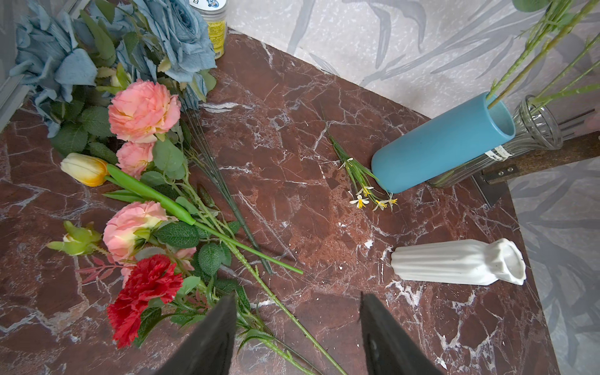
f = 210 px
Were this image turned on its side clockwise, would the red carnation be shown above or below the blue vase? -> above
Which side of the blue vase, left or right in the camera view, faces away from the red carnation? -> right
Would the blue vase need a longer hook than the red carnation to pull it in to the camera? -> yes
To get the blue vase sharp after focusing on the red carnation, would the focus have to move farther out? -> yes
